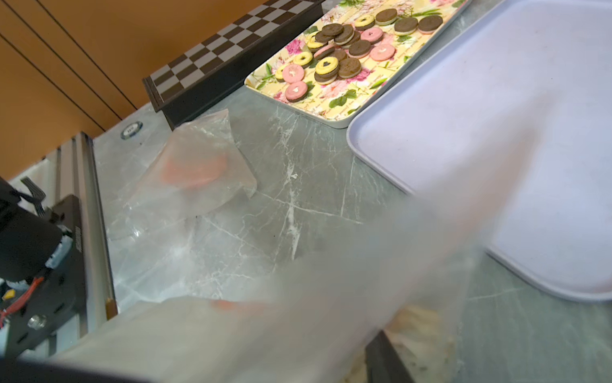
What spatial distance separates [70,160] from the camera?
1.590 ft

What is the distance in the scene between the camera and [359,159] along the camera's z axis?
26.0cm

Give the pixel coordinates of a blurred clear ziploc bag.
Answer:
[309,325]

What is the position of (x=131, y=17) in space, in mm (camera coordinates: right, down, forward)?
(-322, -300, 510)

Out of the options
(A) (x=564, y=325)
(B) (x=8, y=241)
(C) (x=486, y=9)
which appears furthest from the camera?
(C) (x=486, y=9)

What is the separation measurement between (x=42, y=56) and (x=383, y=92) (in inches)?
22.41

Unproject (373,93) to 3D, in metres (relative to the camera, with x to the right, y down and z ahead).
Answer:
(0.079, -0.107, 0.309)

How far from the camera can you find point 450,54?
298 mm

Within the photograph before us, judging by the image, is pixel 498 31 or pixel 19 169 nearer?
pixel 498 31

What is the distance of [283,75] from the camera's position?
1.248 ft

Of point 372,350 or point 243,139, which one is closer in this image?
point 372,350

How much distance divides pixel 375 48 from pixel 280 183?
0.713ft

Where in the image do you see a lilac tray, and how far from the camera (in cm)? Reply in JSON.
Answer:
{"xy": [568, 94], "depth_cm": 21.7}

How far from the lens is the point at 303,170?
279mm

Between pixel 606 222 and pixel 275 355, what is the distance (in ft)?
0.68

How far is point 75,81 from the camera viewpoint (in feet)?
1.67

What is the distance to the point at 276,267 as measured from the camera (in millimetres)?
225

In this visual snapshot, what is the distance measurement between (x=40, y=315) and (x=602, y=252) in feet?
1.46

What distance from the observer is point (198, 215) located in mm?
292

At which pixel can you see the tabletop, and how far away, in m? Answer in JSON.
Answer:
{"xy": [276, 215], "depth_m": 0.257}
